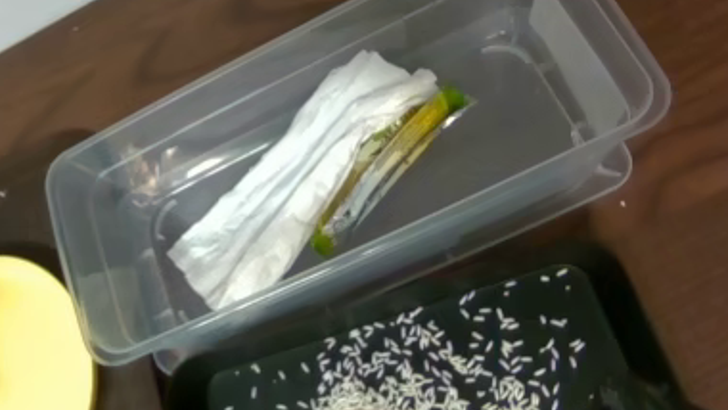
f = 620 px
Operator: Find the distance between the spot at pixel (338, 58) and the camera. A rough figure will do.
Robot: 15 in
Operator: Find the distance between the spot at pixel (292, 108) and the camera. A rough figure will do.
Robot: 16 in
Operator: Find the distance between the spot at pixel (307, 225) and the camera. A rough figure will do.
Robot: 15 in
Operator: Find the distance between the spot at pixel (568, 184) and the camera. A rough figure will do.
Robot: 15 in
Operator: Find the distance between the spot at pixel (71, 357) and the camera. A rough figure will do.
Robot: 17 in
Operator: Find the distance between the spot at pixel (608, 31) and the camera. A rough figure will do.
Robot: 12 in
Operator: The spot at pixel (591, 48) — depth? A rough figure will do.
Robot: 13 in
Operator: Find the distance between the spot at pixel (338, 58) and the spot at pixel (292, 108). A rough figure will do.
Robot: 2 in
